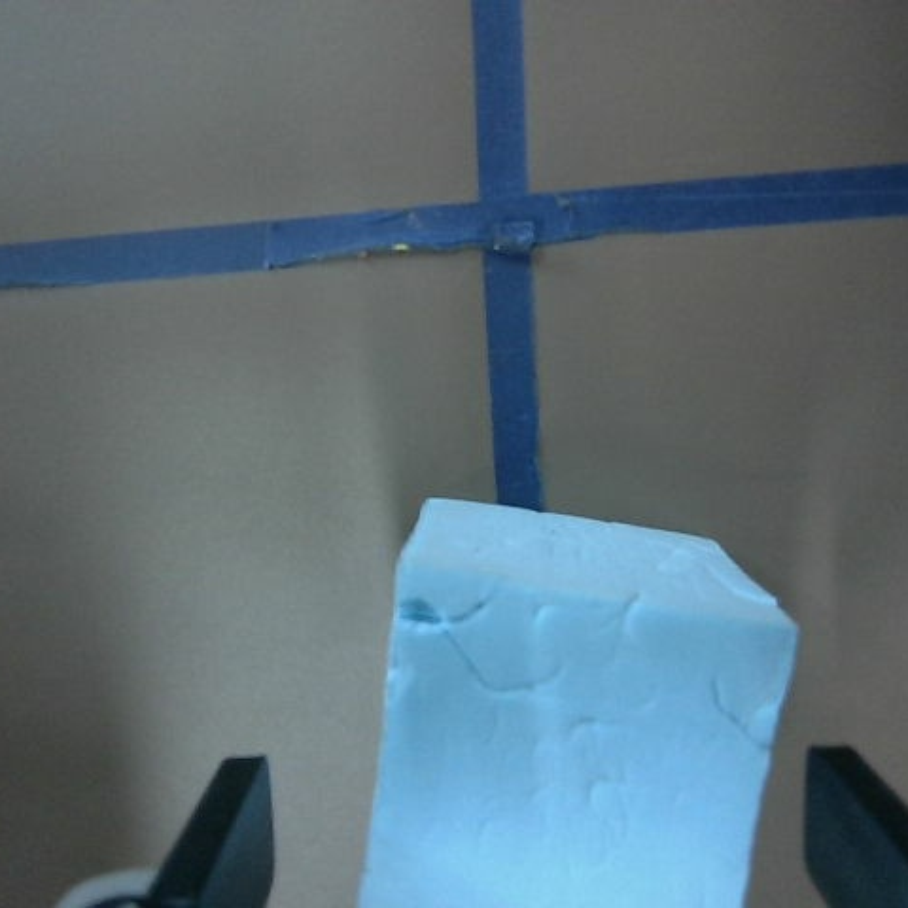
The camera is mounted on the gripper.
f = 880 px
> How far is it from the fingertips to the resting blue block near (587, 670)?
Around 40 mm to the resting blue block near (587, 670).
